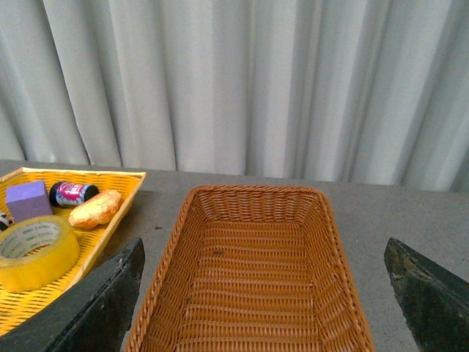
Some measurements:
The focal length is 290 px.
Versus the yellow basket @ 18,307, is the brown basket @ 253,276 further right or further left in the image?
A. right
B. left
A. right
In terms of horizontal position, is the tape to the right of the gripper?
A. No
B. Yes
A. No
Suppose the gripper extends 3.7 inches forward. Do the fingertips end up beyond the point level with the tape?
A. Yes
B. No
B. No
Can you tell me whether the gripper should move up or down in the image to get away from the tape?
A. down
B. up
B. up
